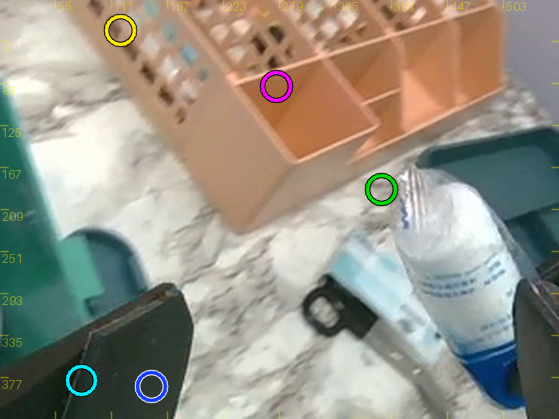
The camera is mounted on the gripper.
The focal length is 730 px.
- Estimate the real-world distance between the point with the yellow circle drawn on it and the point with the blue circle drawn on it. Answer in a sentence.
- Between the point with the yellow circle drawn on it and the point with the blue circle drawn on it, the distance is 428 mm.
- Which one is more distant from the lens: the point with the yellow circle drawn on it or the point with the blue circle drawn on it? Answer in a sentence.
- Of the point with the yellow circle drawn on it and the point with the blue circle drawn on it, the one farther from the camera is the point with the yellow circle drawn on it.
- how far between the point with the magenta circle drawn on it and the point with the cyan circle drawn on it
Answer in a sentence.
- The real-world distance between the point with the magenta circle drawn on it and the point with the cyan circle drawn on it is approximately 398 mm.
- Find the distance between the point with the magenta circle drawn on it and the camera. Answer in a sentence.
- The depth of the point with the magenta circle drawn on it is 484 mm.
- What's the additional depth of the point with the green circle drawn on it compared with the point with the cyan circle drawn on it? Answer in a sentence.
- The offset in depth of the point with the green circle drawn on it relative to the point with the cyan circle drawn on it is 482 mm.
